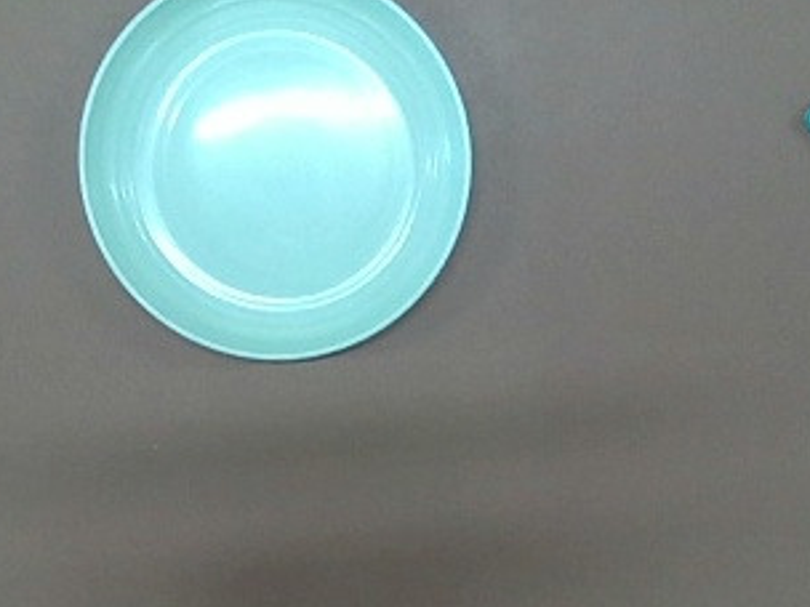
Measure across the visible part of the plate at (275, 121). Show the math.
True span ≈ 19.7 cm
Opposite edges: (81, 159), (470, 159)
Apparent span = 470 - 81 = 389 px
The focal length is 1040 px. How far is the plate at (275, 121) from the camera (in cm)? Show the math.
Depth = focal length × true span / apparent span = 1040 × 19.7 / 389 = 52.7 cm
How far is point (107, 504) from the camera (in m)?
0.572
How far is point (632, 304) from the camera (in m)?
0.554
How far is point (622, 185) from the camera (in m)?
0.544
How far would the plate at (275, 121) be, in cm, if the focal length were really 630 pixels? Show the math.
Depth = focal length × true span / apparent span = 630 × 19.7 / 389 = 31.9 cm
